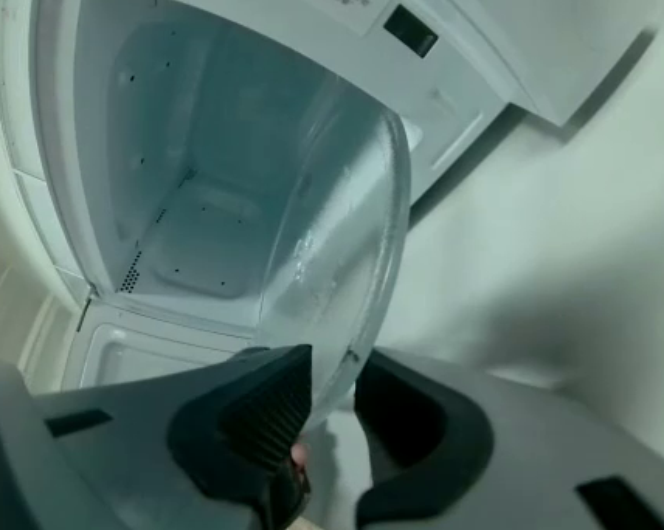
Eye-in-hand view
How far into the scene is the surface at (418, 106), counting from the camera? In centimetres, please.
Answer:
Estimated at 9.2 cm.
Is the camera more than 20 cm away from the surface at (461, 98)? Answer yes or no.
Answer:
no
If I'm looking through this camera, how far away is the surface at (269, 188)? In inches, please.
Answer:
I'd say 15.6 in.
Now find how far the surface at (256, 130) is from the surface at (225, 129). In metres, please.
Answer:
The distance is about 0.049 m.
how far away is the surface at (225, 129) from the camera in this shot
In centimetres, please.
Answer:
Roughly 29.7 cm.
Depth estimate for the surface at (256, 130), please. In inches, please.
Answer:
About 11.9 in from the camera.
